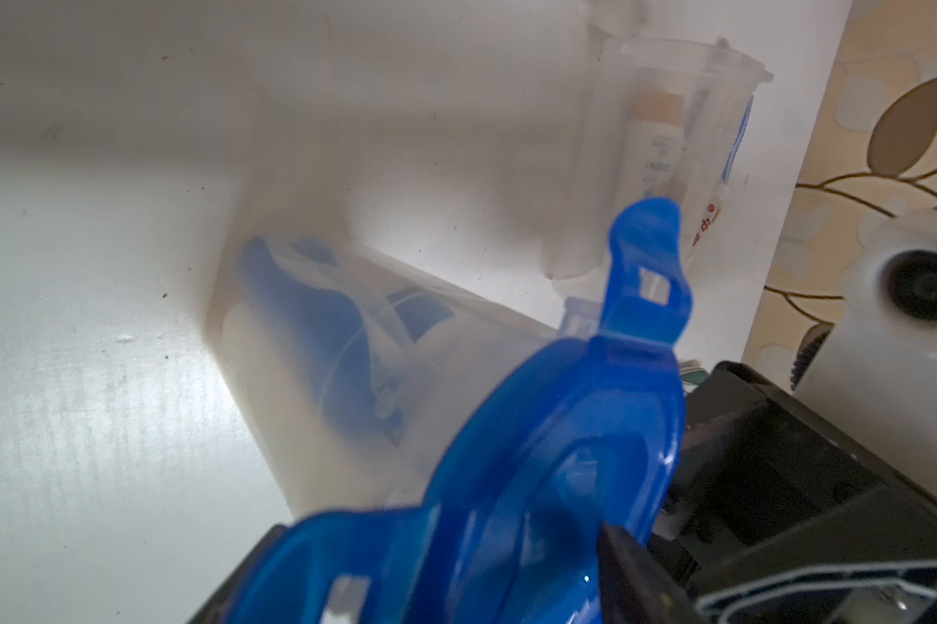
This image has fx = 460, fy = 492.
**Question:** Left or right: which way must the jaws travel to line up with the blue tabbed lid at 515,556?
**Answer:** Right, judging by the image.

